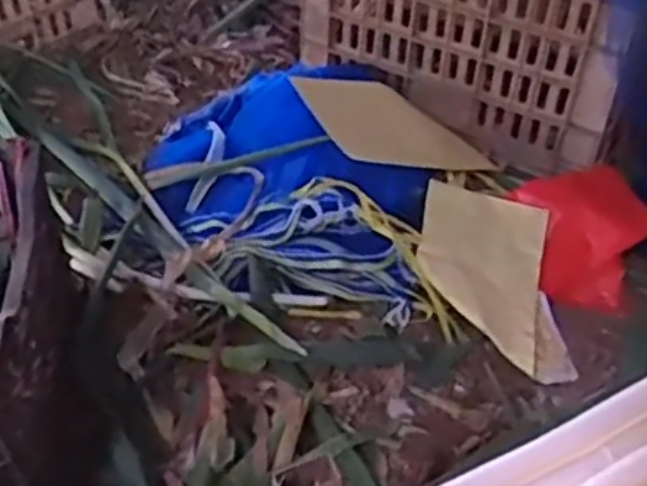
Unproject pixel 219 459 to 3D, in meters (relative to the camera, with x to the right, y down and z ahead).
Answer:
(-0.106, 0.219, 0.863)

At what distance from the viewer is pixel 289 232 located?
1055 millimetres

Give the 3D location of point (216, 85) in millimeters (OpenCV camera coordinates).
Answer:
(-178, -262, 1393)

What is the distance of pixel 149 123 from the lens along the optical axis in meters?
1.323

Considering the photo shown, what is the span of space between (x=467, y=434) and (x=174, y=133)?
2.043 feet

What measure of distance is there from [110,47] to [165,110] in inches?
7.11

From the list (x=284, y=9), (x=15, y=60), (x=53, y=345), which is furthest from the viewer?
(x=284, y=9)

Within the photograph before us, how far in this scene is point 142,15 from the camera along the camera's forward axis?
1511mm

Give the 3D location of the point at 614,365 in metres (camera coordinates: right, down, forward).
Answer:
(0.345, 0.145, 1.017)

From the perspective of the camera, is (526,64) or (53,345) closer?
(53,345)

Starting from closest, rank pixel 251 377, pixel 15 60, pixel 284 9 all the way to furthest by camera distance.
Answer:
pixel 251 377 < pixel 15 60 < pixel 284 9

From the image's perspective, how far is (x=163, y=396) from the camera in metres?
0.948

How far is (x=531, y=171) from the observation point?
3.941 feet

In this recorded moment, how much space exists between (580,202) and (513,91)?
0.193 metres

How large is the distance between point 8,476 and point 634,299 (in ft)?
2.529

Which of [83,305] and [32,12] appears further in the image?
[32,12]

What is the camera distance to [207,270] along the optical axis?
107.6 centimetres

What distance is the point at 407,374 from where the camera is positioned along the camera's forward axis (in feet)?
3.309

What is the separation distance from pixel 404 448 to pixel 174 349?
28.6 centimetres

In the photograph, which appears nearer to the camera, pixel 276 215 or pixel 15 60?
pixel 276 215

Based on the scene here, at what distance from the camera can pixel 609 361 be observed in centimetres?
102.0

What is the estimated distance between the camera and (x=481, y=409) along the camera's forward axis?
0.971m

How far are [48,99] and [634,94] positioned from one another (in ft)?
2.830
